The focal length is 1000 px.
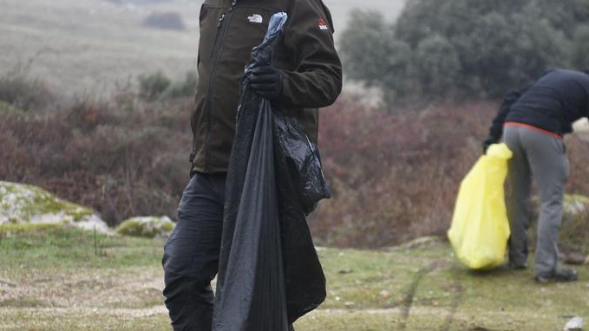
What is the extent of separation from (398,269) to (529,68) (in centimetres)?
1921

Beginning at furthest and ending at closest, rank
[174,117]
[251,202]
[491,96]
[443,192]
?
[491,96]
[174,117]
[443,192]
[251,202]

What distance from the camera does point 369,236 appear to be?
45.0 ft

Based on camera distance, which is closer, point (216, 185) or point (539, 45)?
point (216, 185)

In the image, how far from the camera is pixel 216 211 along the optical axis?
4.00 m

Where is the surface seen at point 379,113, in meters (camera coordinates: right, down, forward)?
(1.96, -1.21, 23.00)

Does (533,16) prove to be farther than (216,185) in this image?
Yes

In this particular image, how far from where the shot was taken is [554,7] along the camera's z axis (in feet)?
102

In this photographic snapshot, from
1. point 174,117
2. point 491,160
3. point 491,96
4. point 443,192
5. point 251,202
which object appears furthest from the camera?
point 491,96

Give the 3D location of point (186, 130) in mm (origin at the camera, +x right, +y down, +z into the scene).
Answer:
(-1967, -642, 18453)

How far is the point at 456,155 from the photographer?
18.2 metres

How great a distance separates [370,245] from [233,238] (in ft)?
31.8

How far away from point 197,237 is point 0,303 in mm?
4096

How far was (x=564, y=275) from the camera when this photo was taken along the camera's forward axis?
30.7 ft

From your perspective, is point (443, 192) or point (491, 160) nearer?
point (491, 160)

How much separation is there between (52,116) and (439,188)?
6.84 metres

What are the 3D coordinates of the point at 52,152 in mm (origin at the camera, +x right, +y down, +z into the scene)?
(-3628, -187, 15186)

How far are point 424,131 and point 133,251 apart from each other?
11004 millimetres

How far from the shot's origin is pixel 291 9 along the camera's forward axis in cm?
405

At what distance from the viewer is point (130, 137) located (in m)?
16.3

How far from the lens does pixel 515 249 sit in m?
9.77

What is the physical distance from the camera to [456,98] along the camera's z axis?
26.5 metres

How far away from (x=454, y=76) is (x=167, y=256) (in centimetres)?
2387
